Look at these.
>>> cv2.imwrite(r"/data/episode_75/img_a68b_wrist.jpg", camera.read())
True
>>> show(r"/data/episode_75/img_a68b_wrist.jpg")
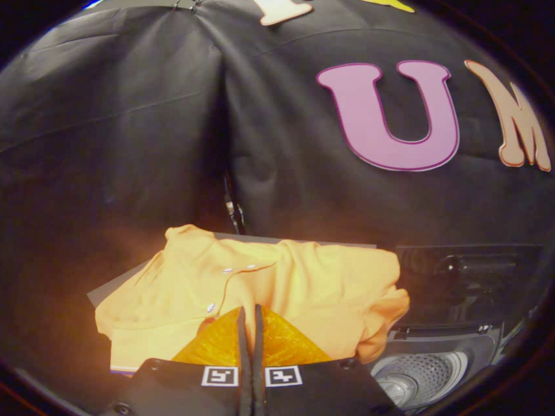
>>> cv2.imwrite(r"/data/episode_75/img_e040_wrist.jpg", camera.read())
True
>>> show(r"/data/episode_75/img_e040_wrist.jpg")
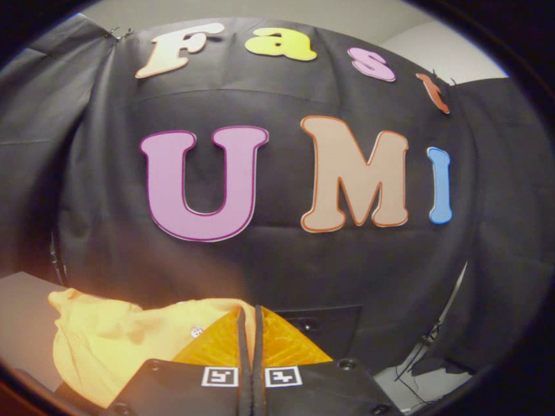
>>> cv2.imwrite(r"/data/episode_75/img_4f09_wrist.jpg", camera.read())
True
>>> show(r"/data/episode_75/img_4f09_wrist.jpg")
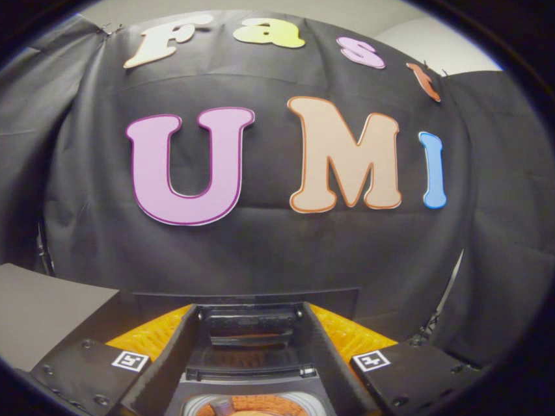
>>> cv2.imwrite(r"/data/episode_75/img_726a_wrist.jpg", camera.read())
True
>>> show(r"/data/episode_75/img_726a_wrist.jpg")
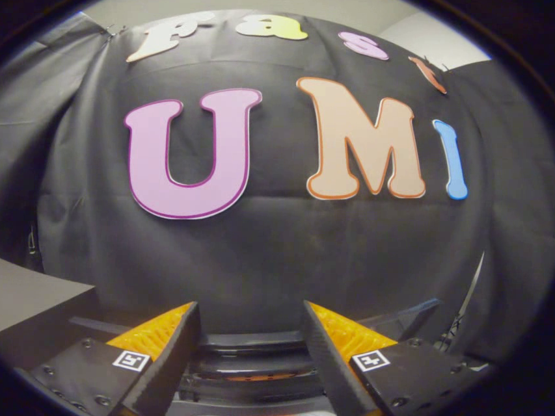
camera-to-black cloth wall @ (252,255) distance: 386mm.
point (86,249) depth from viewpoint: 344mm.
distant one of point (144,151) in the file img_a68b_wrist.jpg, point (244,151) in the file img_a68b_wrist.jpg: Point (244,151) in the file img_a68b_wrist.jpg.
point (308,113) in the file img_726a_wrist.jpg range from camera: 377mm.
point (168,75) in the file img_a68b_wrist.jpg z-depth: 348mm.
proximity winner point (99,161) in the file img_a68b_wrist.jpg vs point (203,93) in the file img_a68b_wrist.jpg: Point (99,161) in the file img_a68b_wrist.jpg.
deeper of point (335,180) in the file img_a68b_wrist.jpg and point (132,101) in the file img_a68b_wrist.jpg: Point (335,180) in the file img_a68b_wrist.jpg.
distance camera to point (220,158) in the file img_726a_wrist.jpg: 364mm.
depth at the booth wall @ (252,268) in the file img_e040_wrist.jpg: 470mm.
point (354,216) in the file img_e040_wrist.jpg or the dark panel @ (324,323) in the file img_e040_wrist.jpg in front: The dark panel @ (324,323) in the file img_e040_wrist.jpg.
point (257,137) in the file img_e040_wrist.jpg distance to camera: 429mm.
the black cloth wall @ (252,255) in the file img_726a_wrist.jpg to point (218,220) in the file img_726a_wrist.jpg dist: 97mm.
